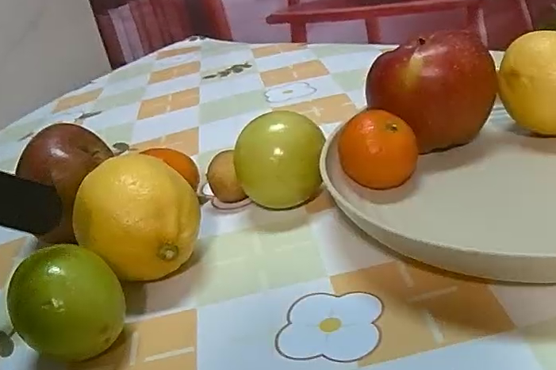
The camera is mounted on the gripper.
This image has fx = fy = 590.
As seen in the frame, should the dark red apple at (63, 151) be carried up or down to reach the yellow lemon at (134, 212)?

down

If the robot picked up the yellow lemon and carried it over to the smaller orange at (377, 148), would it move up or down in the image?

up

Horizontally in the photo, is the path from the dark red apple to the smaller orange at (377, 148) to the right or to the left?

right

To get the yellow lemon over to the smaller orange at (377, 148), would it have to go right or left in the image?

right

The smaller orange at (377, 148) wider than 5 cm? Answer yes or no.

No

